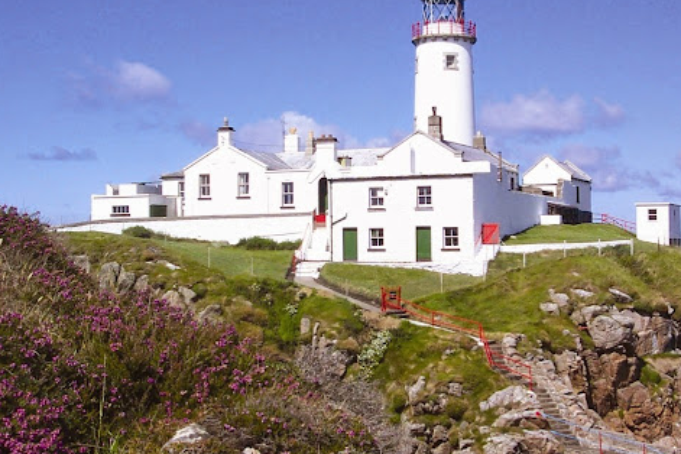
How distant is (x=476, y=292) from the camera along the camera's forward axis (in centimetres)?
3627

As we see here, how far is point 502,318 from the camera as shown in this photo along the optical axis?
107ft

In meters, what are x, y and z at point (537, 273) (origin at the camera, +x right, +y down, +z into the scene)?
(7.86, 1.88, 36.36)

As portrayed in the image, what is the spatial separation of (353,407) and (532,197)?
43.4 m

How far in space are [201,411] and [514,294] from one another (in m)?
26.6

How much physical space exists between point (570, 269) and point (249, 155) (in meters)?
21.4

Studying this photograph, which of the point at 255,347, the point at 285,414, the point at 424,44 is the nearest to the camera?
the point at 285,414

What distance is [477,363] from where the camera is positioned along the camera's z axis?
94.2 feet

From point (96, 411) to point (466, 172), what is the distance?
34.2 metres

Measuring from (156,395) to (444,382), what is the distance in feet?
61.6

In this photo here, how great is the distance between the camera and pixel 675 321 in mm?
34591

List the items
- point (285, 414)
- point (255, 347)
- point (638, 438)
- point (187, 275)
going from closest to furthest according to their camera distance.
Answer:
point (285, 414) < point (255, 347) < point (638, 438) < point (187, 275)

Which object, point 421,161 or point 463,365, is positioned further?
point 421,161

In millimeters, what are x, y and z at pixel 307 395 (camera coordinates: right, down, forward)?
(-378, 1936, 10604)

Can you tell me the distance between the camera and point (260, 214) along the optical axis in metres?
48.4

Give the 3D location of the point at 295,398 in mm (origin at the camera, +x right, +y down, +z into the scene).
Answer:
(-482, 1857, 10006)

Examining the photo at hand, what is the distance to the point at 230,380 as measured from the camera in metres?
10.5

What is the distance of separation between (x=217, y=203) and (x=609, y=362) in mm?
25930

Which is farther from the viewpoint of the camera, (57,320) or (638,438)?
(638,438)

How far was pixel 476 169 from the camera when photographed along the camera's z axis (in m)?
44.8

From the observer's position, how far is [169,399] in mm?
9956

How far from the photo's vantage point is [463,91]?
5780cm

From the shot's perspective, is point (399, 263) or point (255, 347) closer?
point (255, 347)
